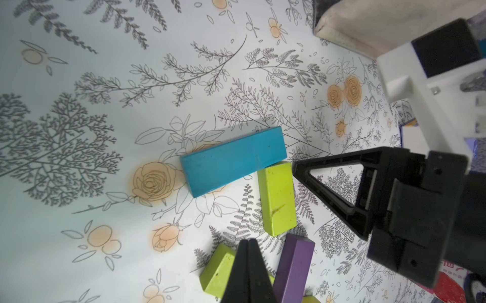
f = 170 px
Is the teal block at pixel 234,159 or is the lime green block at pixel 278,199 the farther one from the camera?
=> The lime green block
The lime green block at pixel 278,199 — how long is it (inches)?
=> Roughly 2.4 in
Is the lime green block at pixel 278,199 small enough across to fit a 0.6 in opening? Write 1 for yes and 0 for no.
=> 0
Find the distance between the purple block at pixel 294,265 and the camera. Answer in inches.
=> Roughly 6.6 in
